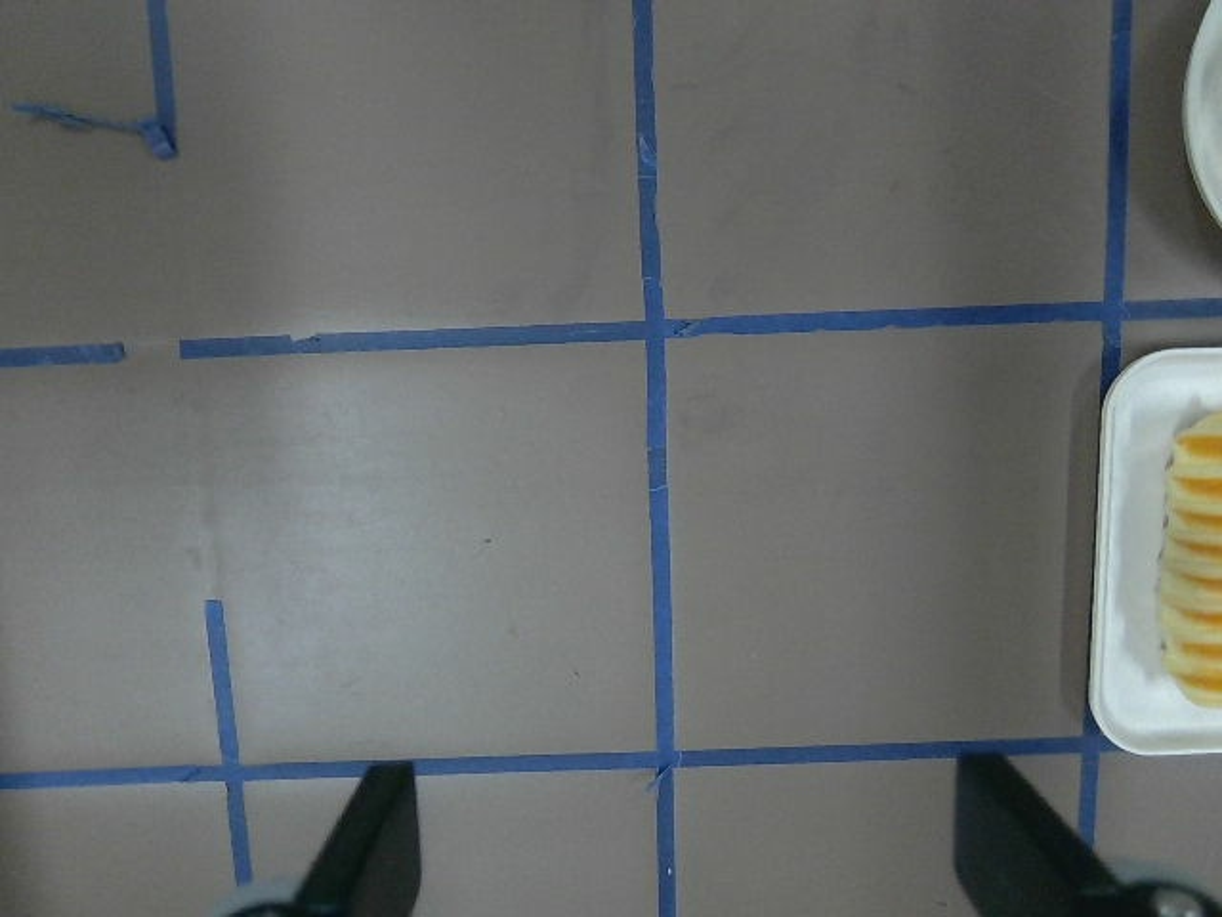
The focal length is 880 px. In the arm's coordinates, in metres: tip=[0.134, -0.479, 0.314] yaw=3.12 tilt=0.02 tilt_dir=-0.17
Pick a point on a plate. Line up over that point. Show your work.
Plate: pixel (1169, 390)
Spot straight below the gripper: (652, 512)
Offset right in the picture ≈ 0.275 m
Offset up in the picture ≈ 0.061 m
Picture right, in the arm's axes = (cos(yaw), sin(yaw)) = (cos(3.12), sin(3.12)) = (-1.000, 0.022)
Picture up, in the arm's axes = (-sin(yaw), cos(yaw)) = (-0.022, -1.000)
Move = offset right × picture right + offset up × picture up = 0.275 × (-1.000, 0.022) + 0.061 × (-0.022, -1.000) = (-0.276, -0.055) m
Goal = tip + move = (0.134, -0.479) + (-0.276, -0.055) = (-0.142, -0.534) m
Distance to move = √((-0.276)² + (-0.055)²) = 0.281 m
Lined up to begin with (within 0.02 m)? 0.281 ≥ 0.02, so no
